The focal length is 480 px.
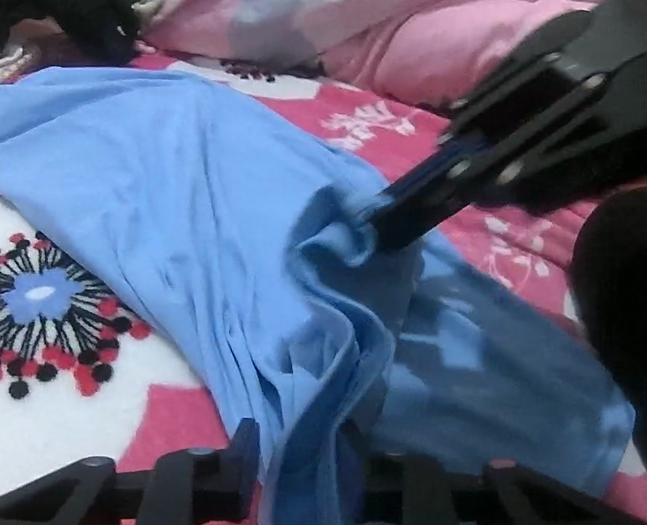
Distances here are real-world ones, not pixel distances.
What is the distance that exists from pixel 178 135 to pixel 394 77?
0.27m

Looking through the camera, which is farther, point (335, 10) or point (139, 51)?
point (139, 51)

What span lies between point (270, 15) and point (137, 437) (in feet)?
1.46

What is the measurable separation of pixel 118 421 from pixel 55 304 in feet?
0.26

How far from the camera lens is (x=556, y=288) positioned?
311mm

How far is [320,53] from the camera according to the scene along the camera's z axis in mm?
506

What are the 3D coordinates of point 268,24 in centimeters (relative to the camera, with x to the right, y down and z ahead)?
(-5.5, -26.0, 47.4)

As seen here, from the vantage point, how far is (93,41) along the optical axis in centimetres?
46.6

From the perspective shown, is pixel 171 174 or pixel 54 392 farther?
pixel 171 174

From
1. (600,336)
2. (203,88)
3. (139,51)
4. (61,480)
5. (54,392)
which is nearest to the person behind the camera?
(61,480)

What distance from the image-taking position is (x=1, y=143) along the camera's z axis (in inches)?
12.70

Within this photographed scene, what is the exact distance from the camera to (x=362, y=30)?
0.47 meters

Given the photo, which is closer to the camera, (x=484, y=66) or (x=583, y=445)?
(x=583, y=445)

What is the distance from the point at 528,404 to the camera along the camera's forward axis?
8.59 inches

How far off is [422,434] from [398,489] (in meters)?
0.11

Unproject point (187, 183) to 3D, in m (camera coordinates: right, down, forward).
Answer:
(-0.080, -0.048, 0.274)

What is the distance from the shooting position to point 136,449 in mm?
177

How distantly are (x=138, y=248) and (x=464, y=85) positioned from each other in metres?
0.36

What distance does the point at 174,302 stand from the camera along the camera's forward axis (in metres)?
0.22

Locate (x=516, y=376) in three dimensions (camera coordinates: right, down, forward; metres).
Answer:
(0.101, 0.057, 0.229)

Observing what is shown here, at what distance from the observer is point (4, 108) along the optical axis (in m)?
0.34

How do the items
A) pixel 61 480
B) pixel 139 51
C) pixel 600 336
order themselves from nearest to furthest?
pixel 61 480 → pixel 600 336 → pixel 139 51

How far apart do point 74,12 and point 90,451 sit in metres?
0.49
